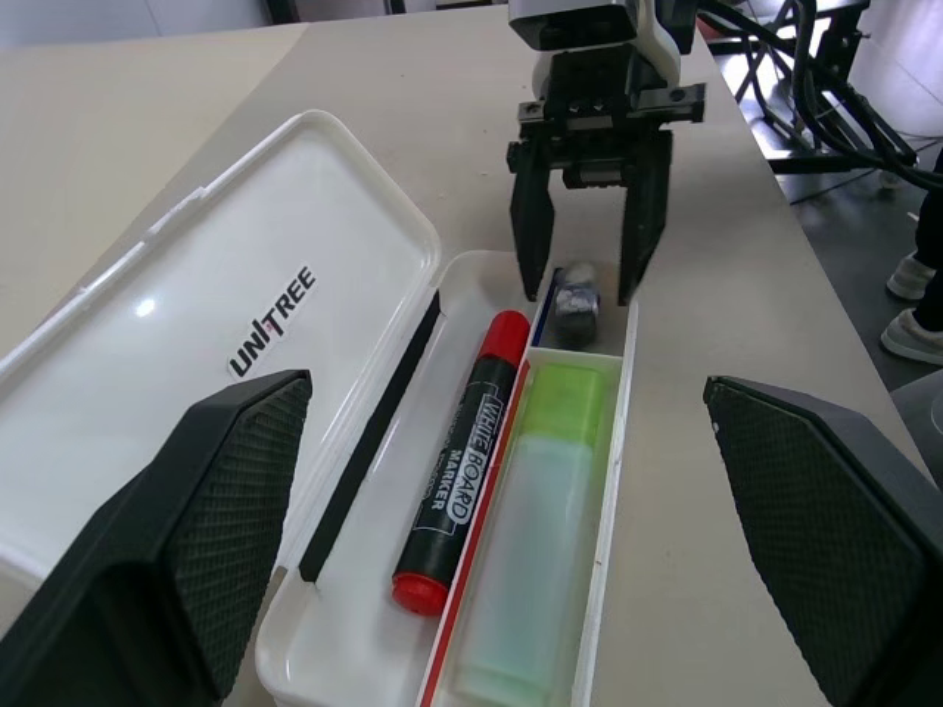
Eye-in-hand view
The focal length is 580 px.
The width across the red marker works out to 0.017 metres.
